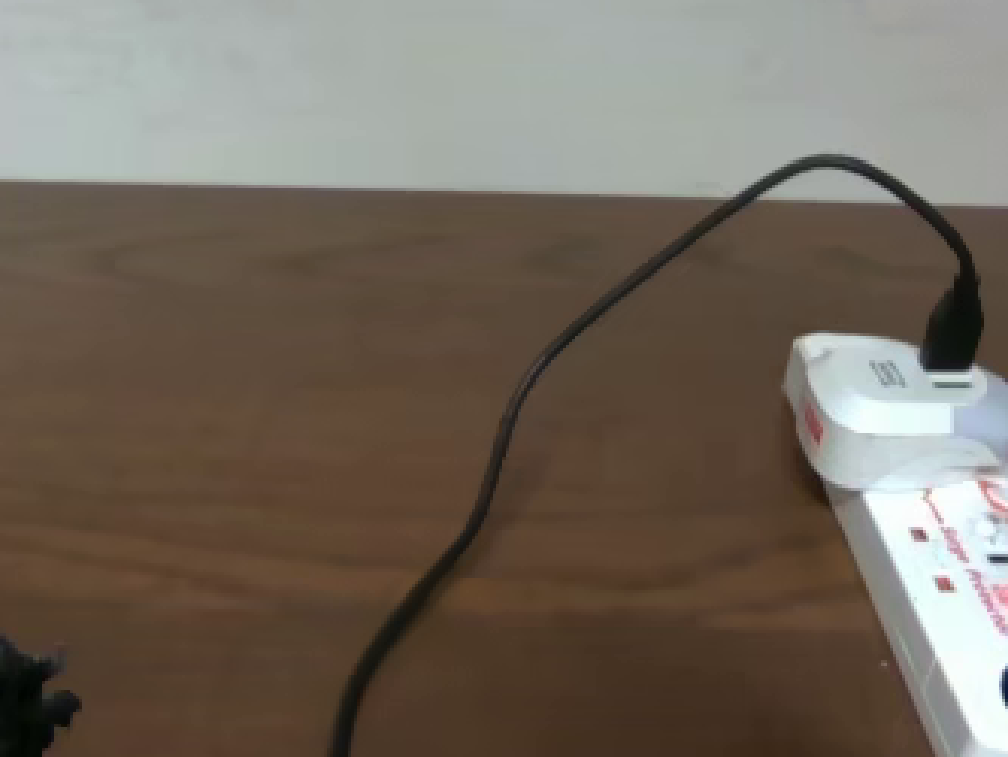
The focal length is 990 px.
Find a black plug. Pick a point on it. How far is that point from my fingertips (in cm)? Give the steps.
Where the fingertips would meet: at (491, 704), depth: about 9.5 cm
Black plug: at (958, 322), depth: about 33.6 cm
Ahead = object depth - fingertip depth = 33.6 - 9.5 = 24.1 cm
Right of the fingertips: about 16.0 cm
Down from the fingertips: about -4.2 cm
Total distance = sqrt(ahead^2 + right^2 + down^2) = sqrt(24.1^2 + 16.0^2 + (-4.2)^2) = 29.2 cm
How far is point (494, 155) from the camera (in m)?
0.597
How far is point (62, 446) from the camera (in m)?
0.393
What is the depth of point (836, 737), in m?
0.282
